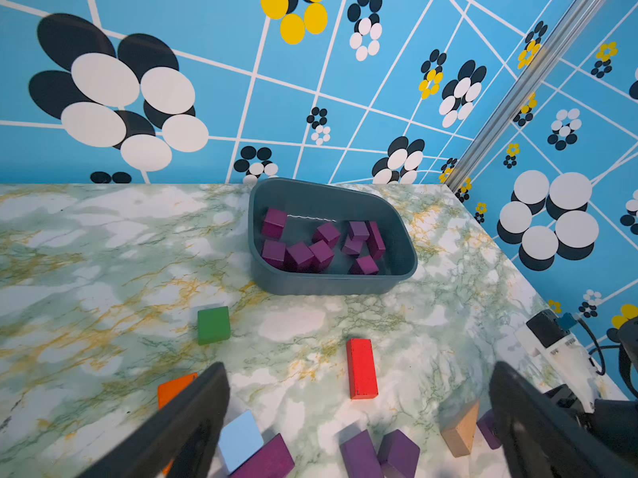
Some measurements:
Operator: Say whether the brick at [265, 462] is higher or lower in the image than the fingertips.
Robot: Lower.
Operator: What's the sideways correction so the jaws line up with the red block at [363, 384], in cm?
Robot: Right 1.1 centimeters.
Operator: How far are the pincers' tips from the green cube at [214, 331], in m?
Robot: 0.244 meters.
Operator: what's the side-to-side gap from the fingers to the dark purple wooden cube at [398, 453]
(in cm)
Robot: Right 4.3 centimeters.
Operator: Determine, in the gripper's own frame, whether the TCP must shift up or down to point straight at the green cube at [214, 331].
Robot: Down.
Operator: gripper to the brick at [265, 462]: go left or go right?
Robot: Left.
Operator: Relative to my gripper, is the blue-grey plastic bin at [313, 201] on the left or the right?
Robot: Left.
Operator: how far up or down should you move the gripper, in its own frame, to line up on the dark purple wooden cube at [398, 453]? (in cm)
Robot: Down 22.0 centimeters.
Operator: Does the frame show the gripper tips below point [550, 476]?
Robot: No.
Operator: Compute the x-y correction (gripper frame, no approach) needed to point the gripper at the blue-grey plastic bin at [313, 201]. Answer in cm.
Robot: Left 6.6 centimeters / down 8.0 centimeters.
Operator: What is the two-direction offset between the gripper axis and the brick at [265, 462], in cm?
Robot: Left 7.7 centimeters / down 18.8 centimeters.
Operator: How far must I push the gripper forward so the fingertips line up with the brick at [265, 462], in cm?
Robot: 5.7 centimeters.
